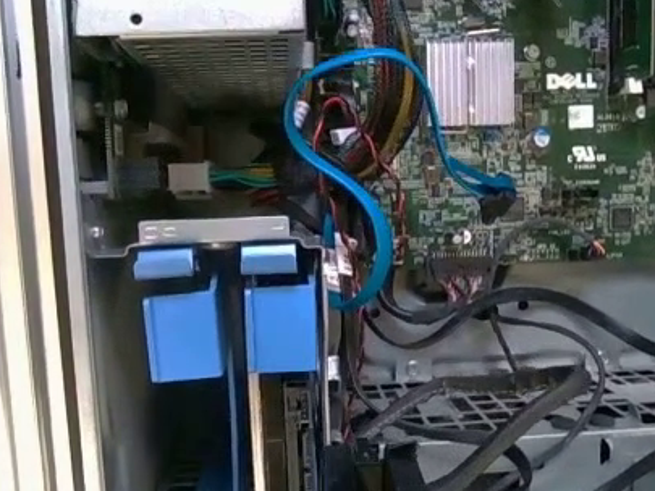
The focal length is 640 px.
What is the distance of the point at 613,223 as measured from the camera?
342 millimetres

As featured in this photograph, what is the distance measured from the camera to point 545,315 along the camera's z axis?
0.35 m

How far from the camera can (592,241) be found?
325mm

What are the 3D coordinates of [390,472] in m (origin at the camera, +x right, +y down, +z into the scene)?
(0.013, 0.047, 0.132)

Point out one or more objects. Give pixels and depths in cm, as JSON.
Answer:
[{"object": "motherboard", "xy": [574, 58], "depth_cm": 33.3}, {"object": "disk", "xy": [288, 438], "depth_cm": 19.9}]

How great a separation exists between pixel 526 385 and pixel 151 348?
221 millimetres

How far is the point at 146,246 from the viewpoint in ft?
0.62

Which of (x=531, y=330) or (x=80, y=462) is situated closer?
(x=80, y=462)

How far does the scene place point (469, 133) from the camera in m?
0.33

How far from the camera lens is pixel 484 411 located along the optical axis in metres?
0.30

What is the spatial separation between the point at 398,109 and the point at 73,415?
168 mm

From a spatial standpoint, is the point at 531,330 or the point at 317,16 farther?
the point at 531,330

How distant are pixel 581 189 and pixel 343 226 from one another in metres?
0.14

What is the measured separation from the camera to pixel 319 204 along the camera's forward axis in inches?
11.15

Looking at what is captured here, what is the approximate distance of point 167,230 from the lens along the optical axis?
188mm

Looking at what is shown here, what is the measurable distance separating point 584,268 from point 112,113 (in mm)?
264

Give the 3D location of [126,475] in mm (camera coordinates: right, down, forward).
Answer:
(-71, 81, 220)

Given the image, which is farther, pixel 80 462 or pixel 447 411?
pixel 447 411
